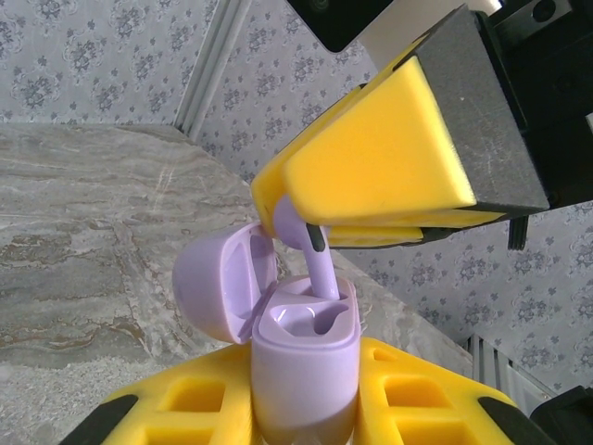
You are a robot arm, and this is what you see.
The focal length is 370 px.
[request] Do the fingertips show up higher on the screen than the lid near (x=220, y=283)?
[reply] No.
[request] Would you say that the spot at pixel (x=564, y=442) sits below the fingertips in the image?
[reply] Yes.
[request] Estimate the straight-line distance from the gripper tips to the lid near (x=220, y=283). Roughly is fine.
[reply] About 4cm.
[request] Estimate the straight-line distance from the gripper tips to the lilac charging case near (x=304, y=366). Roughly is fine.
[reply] About 3cm.
